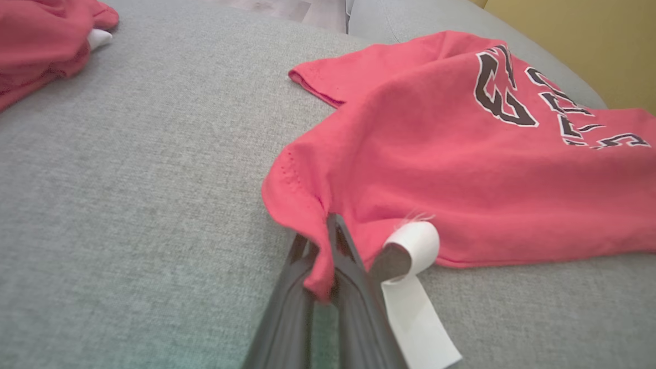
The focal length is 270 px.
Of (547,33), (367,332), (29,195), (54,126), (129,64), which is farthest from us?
(547,33)

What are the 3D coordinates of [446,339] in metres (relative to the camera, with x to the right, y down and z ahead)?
(0.045, 0.059, 0.099)

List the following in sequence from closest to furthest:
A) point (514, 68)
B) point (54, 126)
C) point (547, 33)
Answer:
1. point (54, 126)
2. point (514, 68)
3. point (547, 33)

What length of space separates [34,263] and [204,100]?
0.11 meters

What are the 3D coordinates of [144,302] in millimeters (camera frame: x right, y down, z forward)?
(-61, 39, 85)

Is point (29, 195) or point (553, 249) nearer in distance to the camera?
point (29, 195)

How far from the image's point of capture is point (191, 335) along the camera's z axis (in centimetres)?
8.3

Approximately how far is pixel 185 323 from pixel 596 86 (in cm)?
100.9

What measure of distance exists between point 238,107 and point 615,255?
0.23m

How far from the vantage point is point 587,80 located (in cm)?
72.7

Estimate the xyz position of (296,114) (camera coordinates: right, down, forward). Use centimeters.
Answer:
(-1.9, -4.2, 16.7)

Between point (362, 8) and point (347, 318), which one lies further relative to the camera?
point (362, 8)

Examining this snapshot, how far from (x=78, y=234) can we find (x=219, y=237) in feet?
0.16

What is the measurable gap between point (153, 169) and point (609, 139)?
297mm

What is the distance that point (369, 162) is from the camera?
138 mm

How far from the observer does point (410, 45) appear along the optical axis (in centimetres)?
25.8

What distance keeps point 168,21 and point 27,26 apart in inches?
5.32

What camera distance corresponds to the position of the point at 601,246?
14.2 cm

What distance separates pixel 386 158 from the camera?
0.14m

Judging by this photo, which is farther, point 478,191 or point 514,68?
point 514,68

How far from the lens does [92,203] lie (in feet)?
0.33

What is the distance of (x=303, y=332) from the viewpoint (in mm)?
59

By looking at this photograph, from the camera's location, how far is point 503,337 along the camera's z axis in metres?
0.10
